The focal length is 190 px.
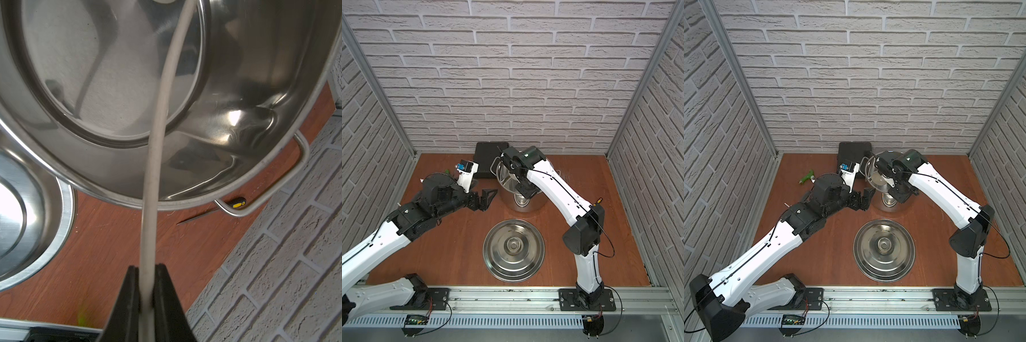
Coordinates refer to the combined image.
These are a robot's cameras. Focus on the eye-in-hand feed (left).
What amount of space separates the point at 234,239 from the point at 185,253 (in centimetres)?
14.2

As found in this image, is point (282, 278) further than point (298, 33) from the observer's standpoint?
Yes

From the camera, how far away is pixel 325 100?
48.8cm

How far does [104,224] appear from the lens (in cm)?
31.6

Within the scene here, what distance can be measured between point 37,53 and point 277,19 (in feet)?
0.832

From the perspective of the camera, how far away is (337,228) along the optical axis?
17.95 inches

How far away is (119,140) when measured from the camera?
0.273 m

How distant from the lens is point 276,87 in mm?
204

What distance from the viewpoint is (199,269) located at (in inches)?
19.18

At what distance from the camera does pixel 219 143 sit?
0.224 metres

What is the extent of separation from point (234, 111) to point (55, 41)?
217mm

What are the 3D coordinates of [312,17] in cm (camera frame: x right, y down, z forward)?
(12.0, -12.3, 17.8)

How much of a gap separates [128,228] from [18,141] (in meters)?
0.280

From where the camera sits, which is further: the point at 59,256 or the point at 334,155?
the point at 334,155

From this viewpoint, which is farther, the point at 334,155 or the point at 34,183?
the point at 334,155

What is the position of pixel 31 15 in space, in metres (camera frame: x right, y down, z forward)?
(-0.146, -0.152, 0.184)

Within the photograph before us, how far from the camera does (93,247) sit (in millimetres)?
320

